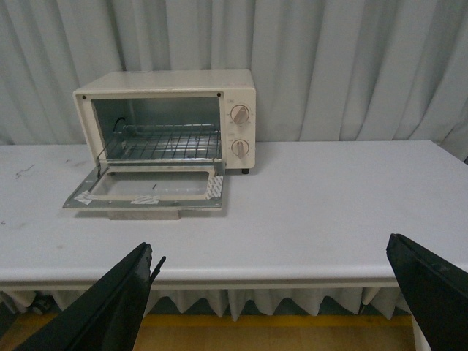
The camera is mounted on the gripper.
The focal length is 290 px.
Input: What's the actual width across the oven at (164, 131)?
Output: 34.8 cm
